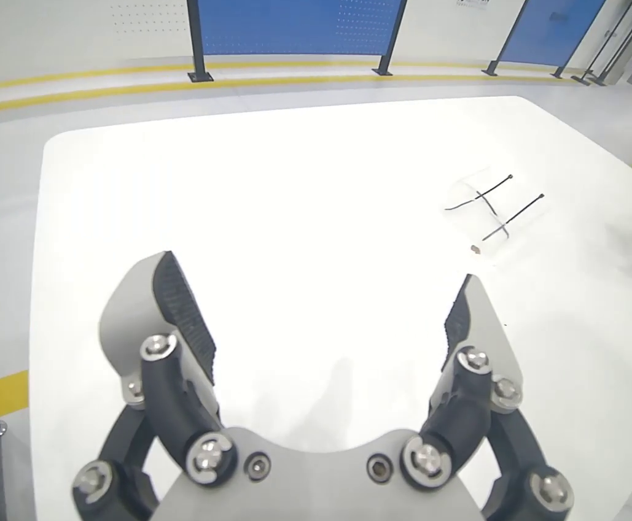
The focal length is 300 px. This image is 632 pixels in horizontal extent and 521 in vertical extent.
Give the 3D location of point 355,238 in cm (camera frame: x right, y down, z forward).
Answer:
(4.2, -2.3, 31.1)

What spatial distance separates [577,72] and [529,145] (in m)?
4.48

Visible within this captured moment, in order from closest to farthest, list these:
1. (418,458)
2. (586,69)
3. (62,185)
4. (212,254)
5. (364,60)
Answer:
1. (418,458)
2. (212,254)
3. (62,185)
4. (364,60)
5. (586,69)

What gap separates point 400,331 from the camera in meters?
0.25

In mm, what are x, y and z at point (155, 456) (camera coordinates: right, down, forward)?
(-95, 116, 166)

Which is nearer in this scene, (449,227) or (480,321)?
(480,321)

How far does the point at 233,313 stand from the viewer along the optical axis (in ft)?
0.77

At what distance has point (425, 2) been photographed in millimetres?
2182

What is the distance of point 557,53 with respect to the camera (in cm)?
302.2

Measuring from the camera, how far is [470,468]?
18.9cm

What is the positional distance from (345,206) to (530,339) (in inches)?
8.88

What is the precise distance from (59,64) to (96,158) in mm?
1908

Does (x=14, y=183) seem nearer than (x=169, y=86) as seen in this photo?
Yes

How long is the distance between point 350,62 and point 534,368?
2613mm

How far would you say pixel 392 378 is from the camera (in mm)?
220

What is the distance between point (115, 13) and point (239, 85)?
74.3cm

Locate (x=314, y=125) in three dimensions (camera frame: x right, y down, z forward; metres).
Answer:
(-0.002, -0.212, 0.459)

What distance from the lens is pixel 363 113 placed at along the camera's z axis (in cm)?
51.2

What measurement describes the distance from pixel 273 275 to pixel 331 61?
247.4 cm

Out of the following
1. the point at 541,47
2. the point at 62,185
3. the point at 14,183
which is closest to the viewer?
the point at 62,185

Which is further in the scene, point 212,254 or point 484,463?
point 212,254

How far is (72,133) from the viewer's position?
0.36 meters

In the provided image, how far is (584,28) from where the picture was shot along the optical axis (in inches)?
112.86
